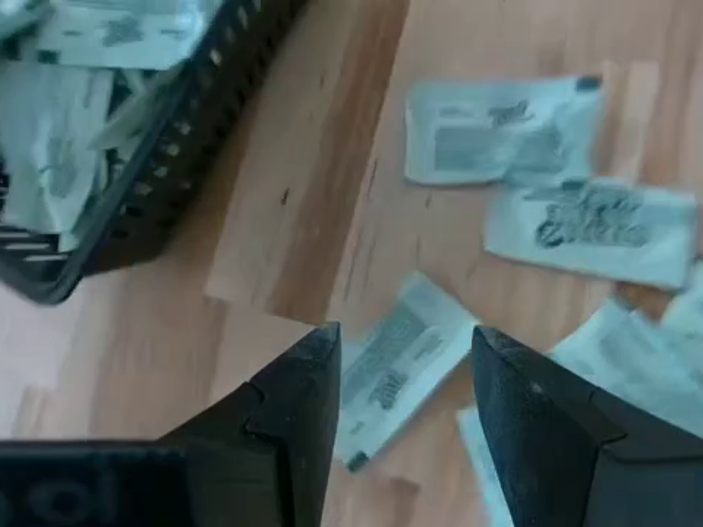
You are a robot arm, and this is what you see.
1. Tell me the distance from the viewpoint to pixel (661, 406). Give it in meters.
About 0.139 meters
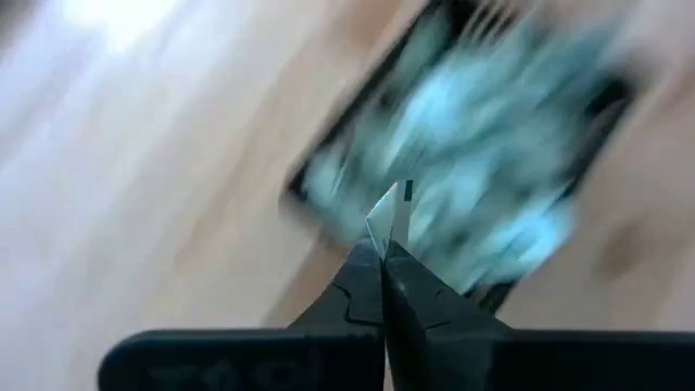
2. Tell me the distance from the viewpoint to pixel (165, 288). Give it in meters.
About 0.215 meters
